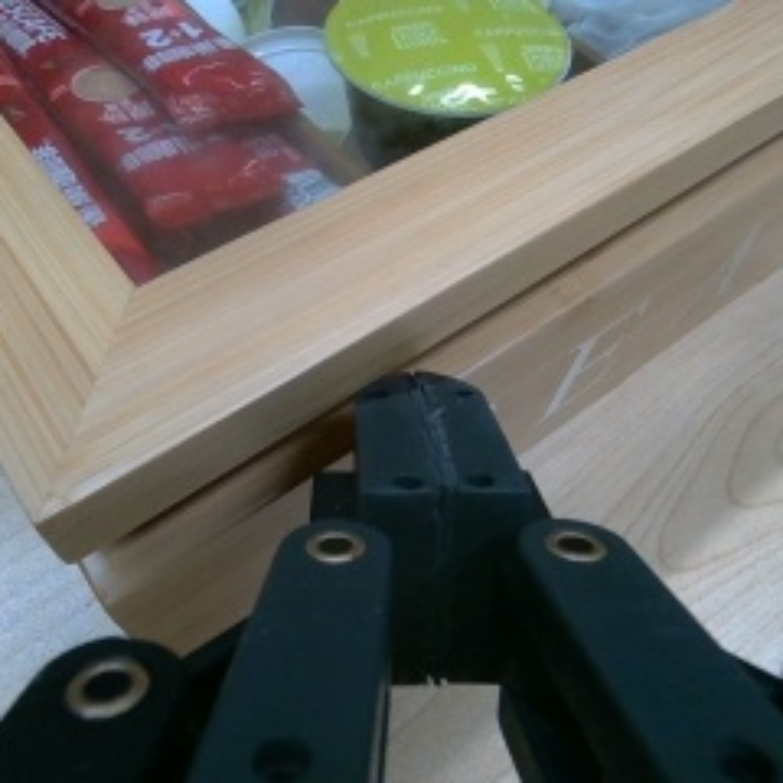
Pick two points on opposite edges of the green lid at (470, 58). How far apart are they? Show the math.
Real size ≈ 5.0 cm
Edges: (334, 58), (569, 58)
Apparent size = 569 − 334 = 235 px
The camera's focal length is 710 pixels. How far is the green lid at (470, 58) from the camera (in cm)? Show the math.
Distance = focal length × real size / apparent size = 710 × 5.0 / 235 = 15.1 cm
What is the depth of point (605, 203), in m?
0.100
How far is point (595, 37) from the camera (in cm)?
17.3
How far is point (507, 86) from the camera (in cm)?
14.4
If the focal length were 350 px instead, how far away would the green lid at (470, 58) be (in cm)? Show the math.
Distance = focal length × real size / apparent size = 350 × 5.0 / 235 = 7.4 cm
